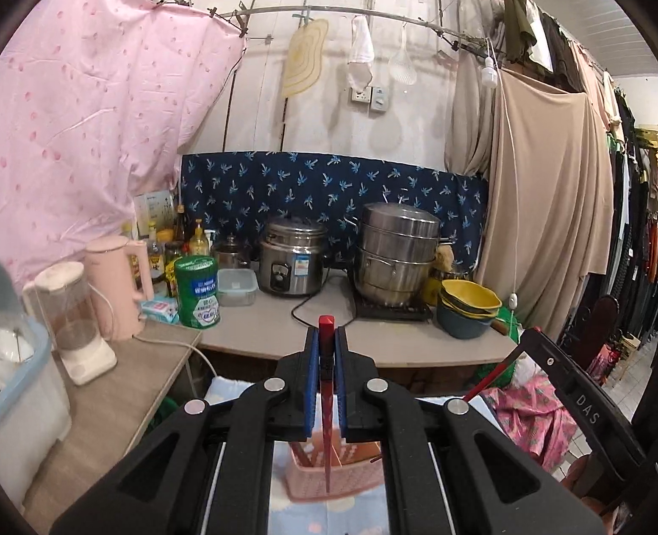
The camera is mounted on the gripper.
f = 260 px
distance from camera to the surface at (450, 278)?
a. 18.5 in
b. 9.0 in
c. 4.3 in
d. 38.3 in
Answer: d
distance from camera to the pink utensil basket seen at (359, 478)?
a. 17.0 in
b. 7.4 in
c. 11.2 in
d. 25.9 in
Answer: c
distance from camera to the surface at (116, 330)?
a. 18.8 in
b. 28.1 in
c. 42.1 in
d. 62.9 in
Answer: a
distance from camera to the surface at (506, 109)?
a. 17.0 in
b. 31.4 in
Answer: b
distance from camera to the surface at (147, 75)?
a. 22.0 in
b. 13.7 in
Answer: a
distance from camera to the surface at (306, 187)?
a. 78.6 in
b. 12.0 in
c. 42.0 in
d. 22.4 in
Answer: c
